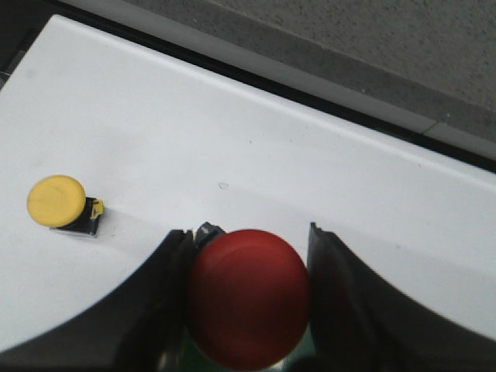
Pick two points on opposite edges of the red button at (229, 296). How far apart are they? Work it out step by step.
Actual span: about 3.5 cm
Edges: (186, 294), (308, 301)
Span in the image = sqrt((308 - 186)^2 + (301 - 294)^2) = 122 px
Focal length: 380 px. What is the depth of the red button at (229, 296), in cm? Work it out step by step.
Depth = focal length * actual span / span in the image = 380 * 3.5 / 122 = 10.9 cm
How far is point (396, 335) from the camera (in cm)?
6.7
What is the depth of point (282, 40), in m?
0.33
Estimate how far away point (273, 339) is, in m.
0.10
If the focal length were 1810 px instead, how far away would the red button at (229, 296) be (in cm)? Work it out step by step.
Depth = focal length * actual span / span in the image = 1810 * 3.5 / 122 = 51.9 cm
